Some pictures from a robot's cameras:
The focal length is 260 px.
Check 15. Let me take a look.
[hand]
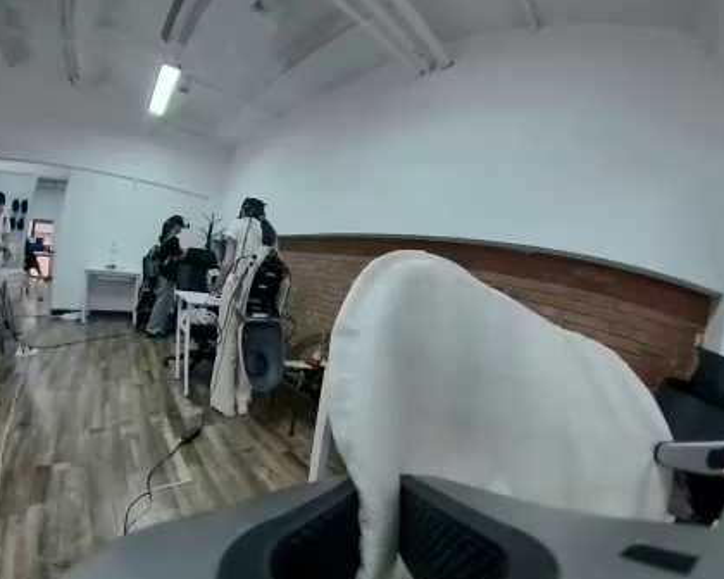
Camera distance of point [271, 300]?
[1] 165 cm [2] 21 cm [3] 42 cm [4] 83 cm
1
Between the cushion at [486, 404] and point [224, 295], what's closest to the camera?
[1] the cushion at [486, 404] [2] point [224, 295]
1
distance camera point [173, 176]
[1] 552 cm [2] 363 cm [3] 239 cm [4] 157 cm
2
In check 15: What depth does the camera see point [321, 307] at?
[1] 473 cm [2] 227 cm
2
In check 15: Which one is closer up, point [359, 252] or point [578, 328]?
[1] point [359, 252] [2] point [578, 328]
2
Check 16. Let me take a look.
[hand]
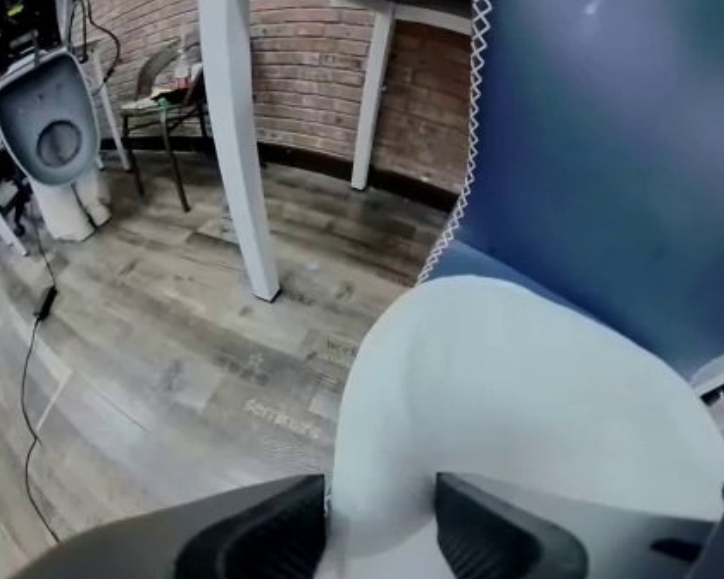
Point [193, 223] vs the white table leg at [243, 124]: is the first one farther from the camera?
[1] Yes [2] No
1
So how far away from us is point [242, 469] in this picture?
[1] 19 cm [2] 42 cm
2
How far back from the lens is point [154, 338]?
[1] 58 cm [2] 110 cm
1
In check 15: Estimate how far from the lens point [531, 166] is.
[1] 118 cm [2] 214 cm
1
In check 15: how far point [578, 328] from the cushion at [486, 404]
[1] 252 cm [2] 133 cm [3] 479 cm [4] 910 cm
2
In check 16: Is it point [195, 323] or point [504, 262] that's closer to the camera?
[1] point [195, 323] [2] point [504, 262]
2
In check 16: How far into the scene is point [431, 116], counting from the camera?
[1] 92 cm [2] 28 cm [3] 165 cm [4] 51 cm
1
